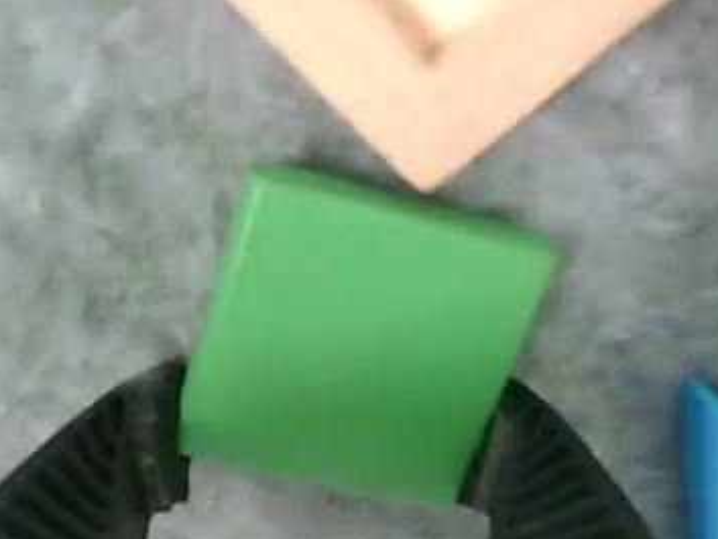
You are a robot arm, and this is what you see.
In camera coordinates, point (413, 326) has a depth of 0.103 meters.
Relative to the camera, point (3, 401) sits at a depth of 0.120 meters.
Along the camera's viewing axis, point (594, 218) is 0.111 meters out.
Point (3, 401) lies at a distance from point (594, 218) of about 0.080 meters.
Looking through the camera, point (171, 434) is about 0.110 meters away.
